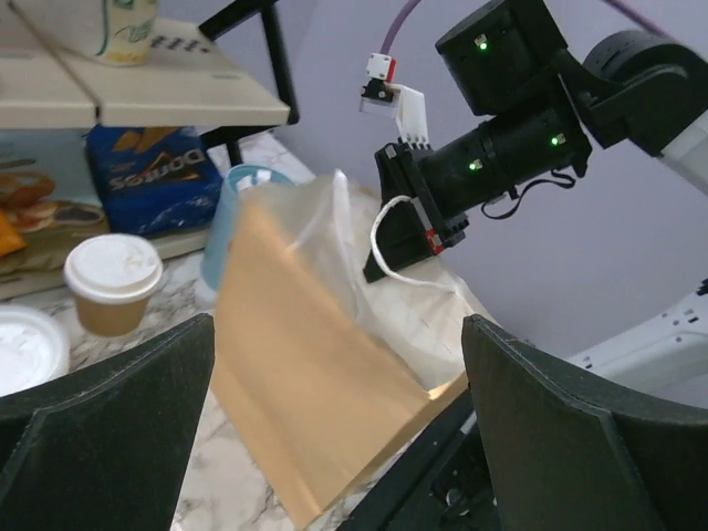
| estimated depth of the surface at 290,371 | 15.0 inches. |
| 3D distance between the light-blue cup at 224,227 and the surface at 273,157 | 16.9 inches. |
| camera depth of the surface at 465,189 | 13.4 inches. |
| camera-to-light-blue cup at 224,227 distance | 21.4 inches. |
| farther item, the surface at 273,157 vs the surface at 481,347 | The surface at 273,157. |
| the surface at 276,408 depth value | 16.0 inches. |
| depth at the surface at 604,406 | 2.8 inches. |
